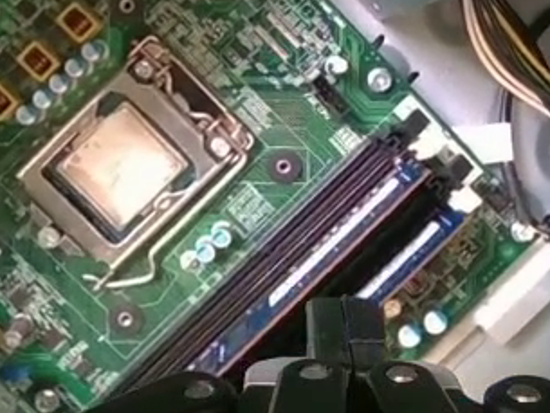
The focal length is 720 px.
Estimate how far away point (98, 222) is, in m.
0.237
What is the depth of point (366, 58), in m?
0.241
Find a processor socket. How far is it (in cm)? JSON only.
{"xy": [148, 152], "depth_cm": 23.4}
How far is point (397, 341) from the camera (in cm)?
24.0
